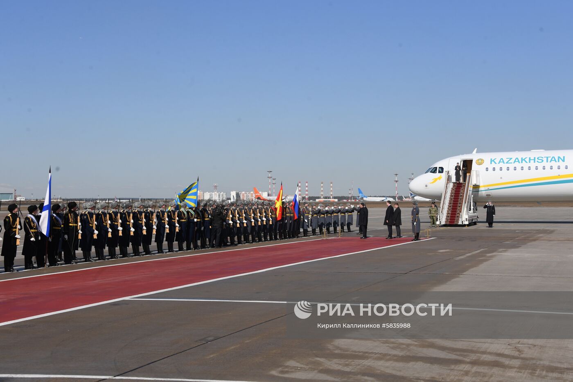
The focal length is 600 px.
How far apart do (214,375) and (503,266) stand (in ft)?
36.0

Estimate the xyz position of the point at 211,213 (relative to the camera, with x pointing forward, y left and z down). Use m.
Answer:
(22.56, 2.85, 0.85)

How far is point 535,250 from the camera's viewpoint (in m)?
19.2

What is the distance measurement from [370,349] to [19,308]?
6106 mm

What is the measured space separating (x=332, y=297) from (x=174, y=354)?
13.8ft

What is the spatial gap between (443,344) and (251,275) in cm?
739

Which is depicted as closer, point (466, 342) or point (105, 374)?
point (105, 374)

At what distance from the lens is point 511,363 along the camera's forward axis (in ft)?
20.2

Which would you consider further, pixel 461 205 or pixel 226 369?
pixel 461 205

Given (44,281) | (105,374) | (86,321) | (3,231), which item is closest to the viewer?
(105,374)

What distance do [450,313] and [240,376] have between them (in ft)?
13.9

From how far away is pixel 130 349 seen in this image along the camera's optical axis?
274 inches

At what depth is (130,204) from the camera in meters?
19.2

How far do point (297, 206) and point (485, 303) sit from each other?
18262mm

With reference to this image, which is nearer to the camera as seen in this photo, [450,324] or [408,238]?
[450,324]

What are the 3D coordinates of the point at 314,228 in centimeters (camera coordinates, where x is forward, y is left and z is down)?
(3022, -142, 190)

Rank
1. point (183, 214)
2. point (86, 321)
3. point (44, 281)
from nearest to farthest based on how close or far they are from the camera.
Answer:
point (86, 321), point (44, 281), point (183, 214)

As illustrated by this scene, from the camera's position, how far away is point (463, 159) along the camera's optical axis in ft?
125

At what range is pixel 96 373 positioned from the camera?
6.00 metres

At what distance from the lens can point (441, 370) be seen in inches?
234

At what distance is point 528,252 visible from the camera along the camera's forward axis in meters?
18.5

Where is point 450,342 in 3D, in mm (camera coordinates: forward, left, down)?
(7105, -1961, 1815)

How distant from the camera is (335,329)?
26.0ft
